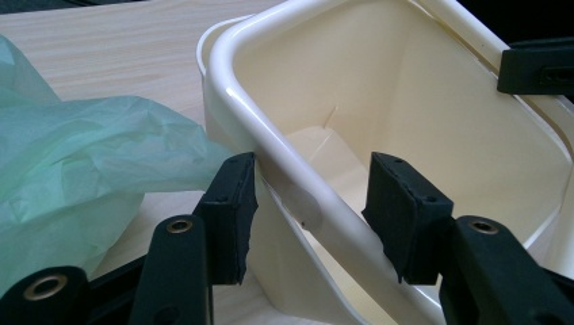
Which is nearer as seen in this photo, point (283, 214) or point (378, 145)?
point (283, 214)

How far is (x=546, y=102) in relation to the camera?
16.3 cm

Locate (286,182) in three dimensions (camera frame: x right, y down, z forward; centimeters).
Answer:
(0.0, 0.6, 9.7)

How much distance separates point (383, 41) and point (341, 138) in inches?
4.32

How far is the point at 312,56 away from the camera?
0.209 metres

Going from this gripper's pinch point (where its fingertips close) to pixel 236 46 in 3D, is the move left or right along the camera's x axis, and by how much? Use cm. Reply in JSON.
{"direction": "left", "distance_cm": 3.0}

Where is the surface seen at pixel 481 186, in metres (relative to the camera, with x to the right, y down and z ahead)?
(0.137, 0.017, 0.206)

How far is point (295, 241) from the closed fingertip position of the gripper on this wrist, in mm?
24

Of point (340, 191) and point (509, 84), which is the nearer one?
point (509, 84)

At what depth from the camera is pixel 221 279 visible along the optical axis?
0.245ft

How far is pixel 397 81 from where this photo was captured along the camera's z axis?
0.229 meters

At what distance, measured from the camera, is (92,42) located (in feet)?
0.975

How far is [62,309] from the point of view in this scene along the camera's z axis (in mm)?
51

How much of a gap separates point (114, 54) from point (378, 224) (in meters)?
0.318

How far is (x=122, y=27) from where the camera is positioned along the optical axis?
31.6cm

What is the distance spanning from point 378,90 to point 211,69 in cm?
17.3

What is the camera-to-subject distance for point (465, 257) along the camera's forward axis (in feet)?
0.198

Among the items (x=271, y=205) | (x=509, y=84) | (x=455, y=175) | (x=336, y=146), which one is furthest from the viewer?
(x=336, y=146)

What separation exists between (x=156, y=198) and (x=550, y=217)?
0.879ft

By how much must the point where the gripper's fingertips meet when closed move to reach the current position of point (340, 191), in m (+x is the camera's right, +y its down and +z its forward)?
(0.039, 0.019, 0.156)

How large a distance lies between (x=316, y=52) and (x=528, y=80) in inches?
4.96

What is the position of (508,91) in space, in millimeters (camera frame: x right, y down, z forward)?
(128, -41, 169)

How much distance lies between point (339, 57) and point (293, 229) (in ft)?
0.513

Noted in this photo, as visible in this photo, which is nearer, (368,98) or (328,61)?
(328,61)

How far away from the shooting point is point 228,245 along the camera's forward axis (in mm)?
73

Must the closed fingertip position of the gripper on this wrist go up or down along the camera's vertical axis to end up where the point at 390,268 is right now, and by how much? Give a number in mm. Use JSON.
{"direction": "down", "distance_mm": 23}

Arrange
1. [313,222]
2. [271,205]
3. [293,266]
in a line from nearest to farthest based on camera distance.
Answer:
1. [313,222]
2. [271,205]
3. [293,266]
